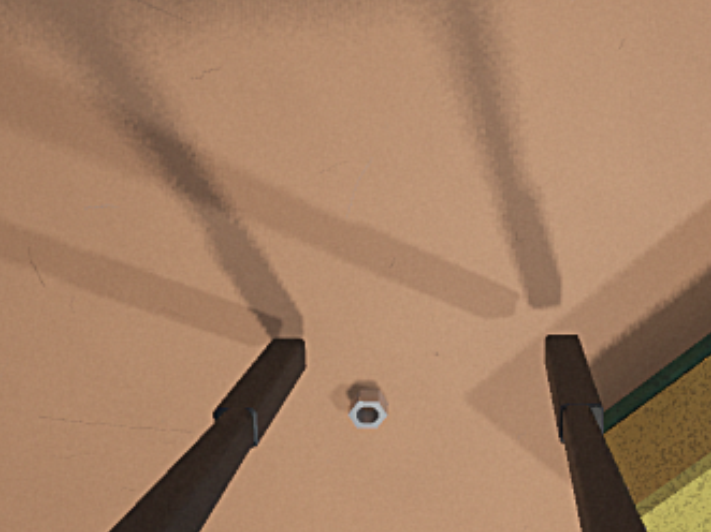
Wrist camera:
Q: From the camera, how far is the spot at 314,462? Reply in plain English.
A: About 0.198m.
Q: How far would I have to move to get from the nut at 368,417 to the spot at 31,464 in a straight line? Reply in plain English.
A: 0.098m or so.
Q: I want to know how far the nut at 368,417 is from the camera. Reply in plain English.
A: Close to 0.184m.
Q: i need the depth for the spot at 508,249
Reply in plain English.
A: Looks like 0.154m.
